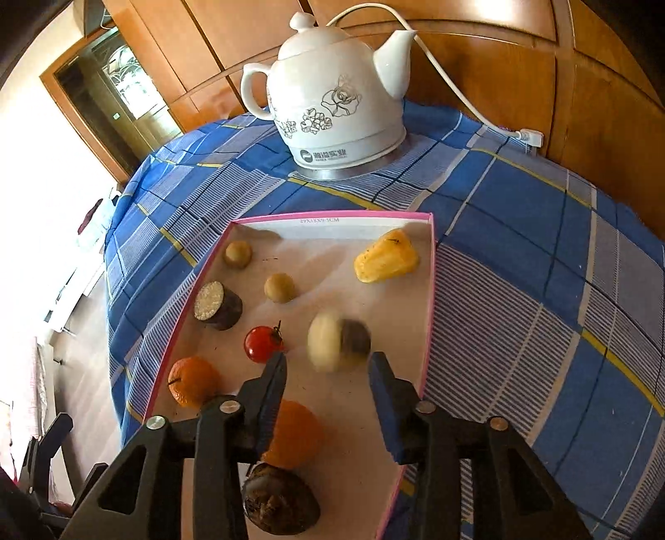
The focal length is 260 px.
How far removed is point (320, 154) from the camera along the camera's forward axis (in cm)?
25.0

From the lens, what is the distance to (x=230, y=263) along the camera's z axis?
0.738 feet

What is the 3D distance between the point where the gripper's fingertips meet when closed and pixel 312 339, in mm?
19

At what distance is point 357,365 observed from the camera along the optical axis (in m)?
0.157

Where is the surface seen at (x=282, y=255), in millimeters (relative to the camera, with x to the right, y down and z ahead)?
(-41, -31, 228)

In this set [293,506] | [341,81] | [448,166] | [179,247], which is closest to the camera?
[293,506]

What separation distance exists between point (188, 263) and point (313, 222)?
173 millimetres

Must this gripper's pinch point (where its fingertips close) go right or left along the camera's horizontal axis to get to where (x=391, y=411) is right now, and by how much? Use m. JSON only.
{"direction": "right", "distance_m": 0.020}

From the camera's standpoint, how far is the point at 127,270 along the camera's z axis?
13.55 inches

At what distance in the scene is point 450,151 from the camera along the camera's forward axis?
246mm

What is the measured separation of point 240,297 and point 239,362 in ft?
0.198

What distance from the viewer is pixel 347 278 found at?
0.638 feet

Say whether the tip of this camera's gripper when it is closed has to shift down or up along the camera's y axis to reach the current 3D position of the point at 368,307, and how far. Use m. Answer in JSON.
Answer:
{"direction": "up", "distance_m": 0.024}

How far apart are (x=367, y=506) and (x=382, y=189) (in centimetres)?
26.5

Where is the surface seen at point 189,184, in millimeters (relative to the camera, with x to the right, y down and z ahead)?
(-278, -213, 429)

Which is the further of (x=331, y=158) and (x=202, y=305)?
(x=331, y=158)

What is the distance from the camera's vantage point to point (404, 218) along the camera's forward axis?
0.172 metres

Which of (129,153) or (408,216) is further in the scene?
(129,153)

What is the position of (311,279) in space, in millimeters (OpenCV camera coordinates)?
(-12, -8, 205)

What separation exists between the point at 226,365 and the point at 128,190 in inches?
28.89

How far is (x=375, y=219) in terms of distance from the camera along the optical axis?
0.602ft

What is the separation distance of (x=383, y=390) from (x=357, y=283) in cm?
10.9

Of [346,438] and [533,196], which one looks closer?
[346,438]

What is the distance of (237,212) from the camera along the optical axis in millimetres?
300

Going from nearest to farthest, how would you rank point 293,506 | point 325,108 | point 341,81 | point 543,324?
point 293,506 < point 543,324 < point 341,81 < point 325,108

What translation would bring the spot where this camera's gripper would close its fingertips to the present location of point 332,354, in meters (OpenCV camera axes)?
(0.002, -0.001, 0.010)

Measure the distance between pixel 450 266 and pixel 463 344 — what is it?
6.0cm
